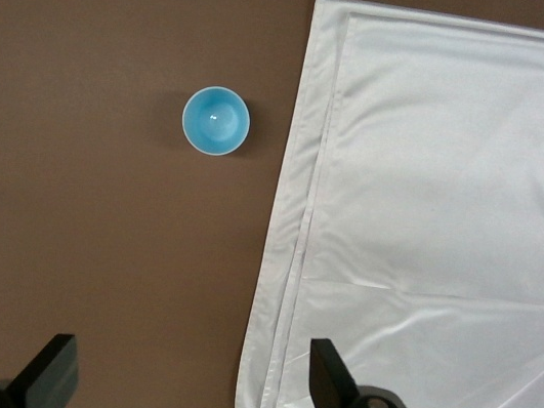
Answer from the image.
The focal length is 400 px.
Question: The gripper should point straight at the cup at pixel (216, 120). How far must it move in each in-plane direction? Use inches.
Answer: Pointing the fingers straight at the cup at pixel (216, 120) calls for a shift of 0.2 inches right and 5.7 inches up.

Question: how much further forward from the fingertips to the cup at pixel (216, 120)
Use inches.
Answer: In the pointing direction, the distance still to close between the jaws and the cup at pixel (216, 120) is 14.8 inches.

